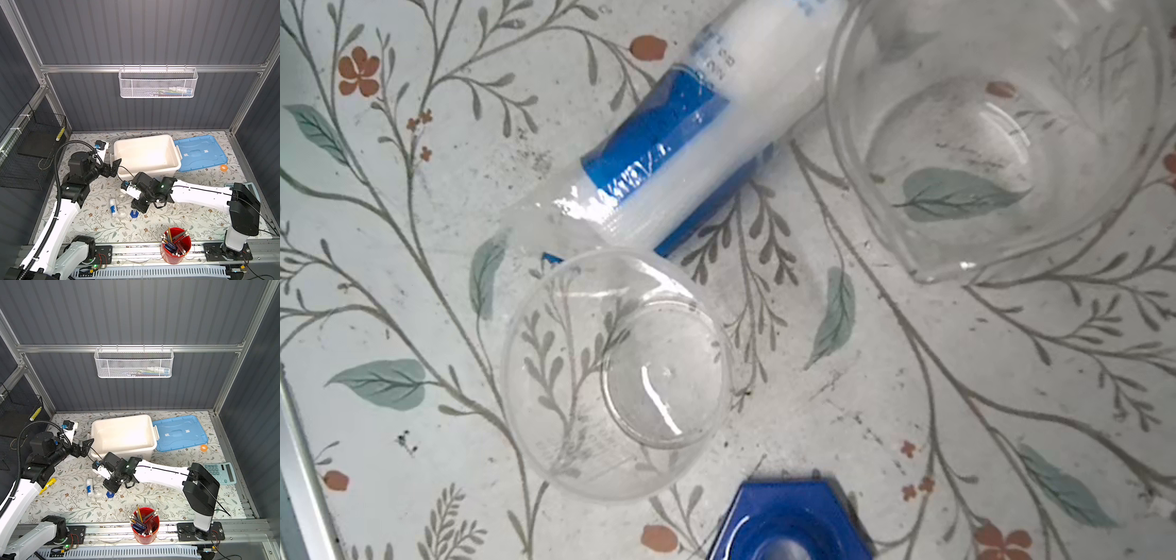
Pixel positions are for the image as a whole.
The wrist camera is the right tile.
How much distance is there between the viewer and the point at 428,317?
0.22 meters

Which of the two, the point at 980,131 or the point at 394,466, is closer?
the point at 980,131

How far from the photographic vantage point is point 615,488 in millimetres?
202

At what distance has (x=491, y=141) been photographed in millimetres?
223

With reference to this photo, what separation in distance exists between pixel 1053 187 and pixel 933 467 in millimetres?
76

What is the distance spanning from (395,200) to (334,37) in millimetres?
57

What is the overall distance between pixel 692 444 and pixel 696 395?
0.01 m

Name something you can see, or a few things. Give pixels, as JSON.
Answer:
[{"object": "small clear beaker", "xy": [619, 374]}, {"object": "larger beaker", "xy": [998, 98]}]

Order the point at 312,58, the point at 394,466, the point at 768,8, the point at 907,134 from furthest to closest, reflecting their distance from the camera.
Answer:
the point at 312,58
the point at 394,466
the point at 907,134
the point at 768,8

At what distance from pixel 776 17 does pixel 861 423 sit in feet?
0.33

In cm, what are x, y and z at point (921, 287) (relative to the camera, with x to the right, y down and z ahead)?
(5.2, 0.2, 19.2)

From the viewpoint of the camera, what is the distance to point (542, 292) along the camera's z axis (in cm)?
21.3

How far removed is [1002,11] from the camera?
0.20 metres

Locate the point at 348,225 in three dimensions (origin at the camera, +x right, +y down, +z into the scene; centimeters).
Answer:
(-12.0, -1.5, 23.0)

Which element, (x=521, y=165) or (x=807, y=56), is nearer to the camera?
(x=807, y=56)

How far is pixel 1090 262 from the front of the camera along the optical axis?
0.602 ft

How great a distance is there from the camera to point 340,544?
21.7 centimetres

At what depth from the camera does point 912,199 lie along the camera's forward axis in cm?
19.5
